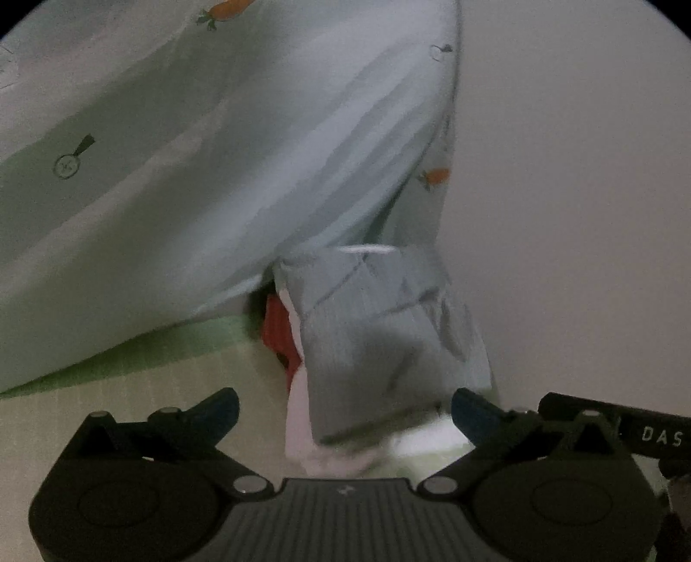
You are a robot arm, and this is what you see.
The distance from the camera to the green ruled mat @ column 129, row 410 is 323 mm.
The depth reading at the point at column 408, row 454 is 342 mm.
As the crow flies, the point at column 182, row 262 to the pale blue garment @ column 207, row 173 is 118 mm.
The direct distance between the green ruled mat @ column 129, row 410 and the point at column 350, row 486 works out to 386 mm.
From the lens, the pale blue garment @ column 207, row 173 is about 294 mm away.
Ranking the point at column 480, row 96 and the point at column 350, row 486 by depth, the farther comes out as the point at column 480, row 96.
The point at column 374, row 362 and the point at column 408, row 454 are 118 mm apart.
